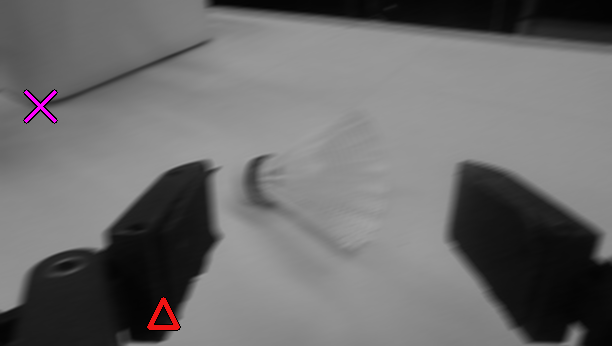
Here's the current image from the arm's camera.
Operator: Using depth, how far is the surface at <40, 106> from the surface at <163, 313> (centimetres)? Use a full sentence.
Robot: The real-world distance between the surface at <40, 106> and the surface at <163, 313> is approximately 37.8 cm.
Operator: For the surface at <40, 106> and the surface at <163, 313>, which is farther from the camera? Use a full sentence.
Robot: Of the surface at <40, 106> and the surface at <163, 313>, the one farther from the camera is the surface at <40, 106>.
